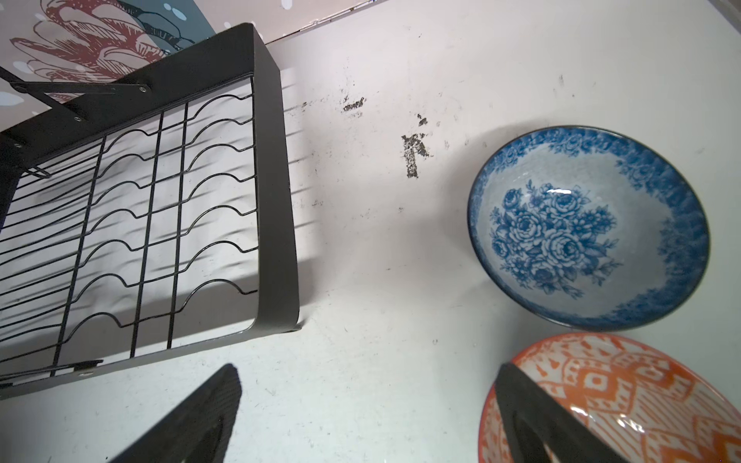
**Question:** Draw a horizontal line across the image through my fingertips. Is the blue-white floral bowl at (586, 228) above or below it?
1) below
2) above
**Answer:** 2)

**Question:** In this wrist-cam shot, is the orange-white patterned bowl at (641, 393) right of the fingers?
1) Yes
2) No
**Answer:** 1)

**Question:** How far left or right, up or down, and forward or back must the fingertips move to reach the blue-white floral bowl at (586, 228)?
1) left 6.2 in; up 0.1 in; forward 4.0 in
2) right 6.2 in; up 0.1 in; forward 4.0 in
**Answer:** 2)

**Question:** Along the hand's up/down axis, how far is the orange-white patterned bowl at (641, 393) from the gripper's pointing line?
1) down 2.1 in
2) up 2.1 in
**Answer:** 1)

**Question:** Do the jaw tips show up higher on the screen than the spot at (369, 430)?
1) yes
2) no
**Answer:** 1)

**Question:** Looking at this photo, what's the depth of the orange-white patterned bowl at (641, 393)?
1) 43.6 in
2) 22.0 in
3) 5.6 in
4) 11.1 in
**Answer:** 3)

